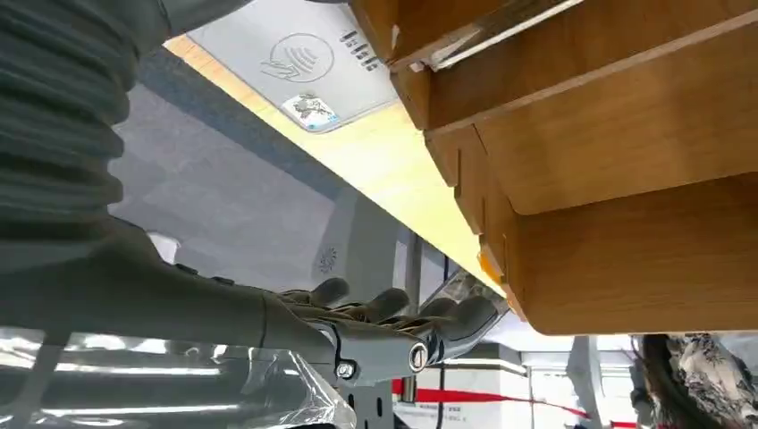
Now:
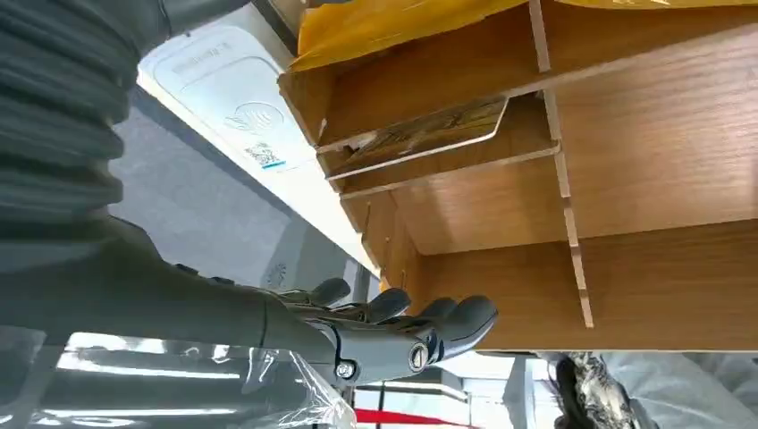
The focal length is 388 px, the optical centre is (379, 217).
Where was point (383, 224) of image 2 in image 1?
[475, 175]
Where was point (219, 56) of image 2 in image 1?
out of view
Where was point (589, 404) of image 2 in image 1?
[691, 381]
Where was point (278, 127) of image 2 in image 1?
[327, 68]
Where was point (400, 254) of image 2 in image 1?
[498, 214]
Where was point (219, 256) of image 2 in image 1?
[269, 245]
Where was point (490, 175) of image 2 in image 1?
[628, 91]
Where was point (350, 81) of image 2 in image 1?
out of view
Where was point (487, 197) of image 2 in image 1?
[620, 124]
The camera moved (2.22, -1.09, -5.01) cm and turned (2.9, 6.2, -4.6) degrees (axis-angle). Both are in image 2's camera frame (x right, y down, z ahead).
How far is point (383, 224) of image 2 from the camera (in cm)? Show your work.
Match in image 1: (475, 175)
Lens distortion: small
With the camera's turn undone = (475, 175) rotated by (-2.9, -6.2, 4.6) degrees = (433, 201)
Disparity in x = 433 - 383 = 50 px
Pixels from centre = 433 - 379 = 54 px
Depth = (focal length * move right - pixels from centre * move ahead) / disparity = (388 * 2.22 - 54 * (-5.01)) / 50 = (861.36 - (-270.54)) / 50 = 1131.9 / 50 = 22.6 cm
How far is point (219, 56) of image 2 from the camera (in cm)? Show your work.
Match in image 1: out of view, so can't triangulate
Depth ~ 19.8 cm
